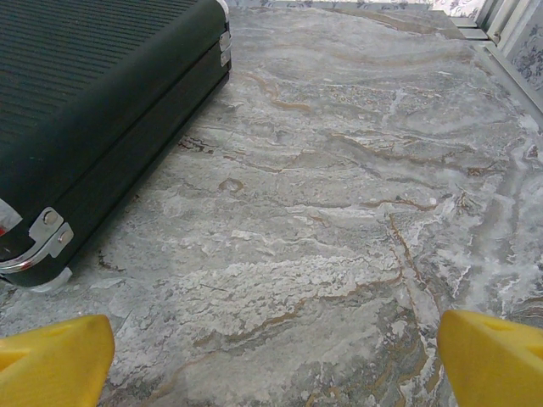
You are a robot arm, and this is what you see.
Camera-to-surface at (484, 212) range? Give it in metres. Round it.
about 0.20 meters
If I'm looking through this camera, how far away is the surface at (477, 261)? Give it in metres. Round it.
about 0.18 meters
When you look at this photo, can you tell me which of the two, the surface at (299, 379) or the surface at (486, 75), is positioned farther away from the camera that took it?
the surface at (486, 75)
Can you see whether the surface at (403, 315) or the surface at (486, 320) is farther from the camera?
the surface at (403, 315)
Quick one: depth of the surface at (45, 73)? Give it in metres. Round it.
about 0.15 meters
